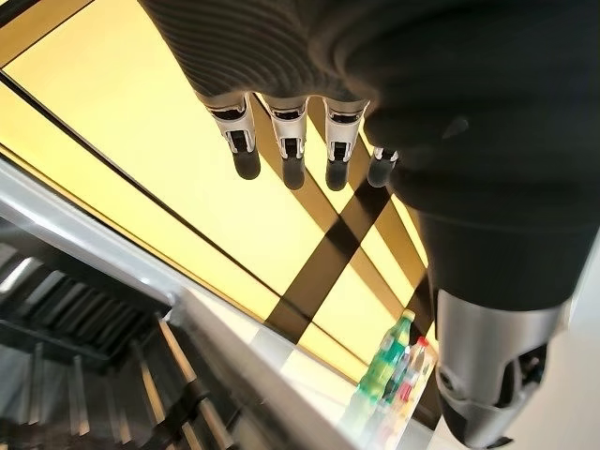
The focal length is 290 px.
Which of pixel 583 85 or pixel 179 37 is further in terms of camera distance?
pixel 179 37

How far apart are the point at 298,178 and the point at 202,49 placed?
12.4cm

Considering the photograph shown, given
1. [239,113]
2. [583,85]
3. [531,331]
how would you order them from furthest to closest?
1. [239,113]
2. [531,331]
3. [583,85]

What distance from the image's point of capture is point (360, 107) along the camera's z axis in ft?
0.42

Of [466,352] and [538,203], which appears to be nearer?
[538,203]

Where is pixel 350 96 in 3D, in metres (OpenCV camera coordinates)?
(0.013, -0.042, 0.085)

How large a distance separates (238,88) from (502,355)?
103 mm

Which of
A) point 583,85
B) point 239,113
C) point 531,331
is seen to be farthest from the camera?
point 239,113

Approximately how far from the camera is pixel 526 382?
3.18 inches

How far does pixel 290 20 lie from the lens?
0.06 m

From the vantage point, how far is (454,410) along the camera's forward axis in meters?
0.10

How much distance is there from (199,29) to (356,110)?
0.08m

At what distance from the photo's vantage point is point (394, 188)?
0.240 feet

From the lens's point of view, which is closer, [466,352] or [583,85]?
[583,85]

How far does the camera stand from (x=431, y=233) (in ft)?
0.24

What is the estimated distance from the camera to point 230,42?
0.07 metres

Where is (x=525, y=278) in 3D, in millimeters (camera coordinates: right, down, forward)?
(47, 8, 64)

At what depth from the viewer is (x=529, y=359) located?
78mm

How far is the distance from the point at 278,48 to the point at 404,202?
4.7 centimetres

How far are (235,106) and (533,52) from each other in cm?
9.7

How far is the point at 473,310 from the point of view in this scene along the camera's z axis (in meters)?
0.07

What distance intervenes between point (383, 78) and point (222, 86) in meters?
0.05

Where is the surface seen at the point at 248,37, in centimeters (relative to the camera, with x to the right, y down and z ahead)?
(-1.3, -4.7, 6.8)
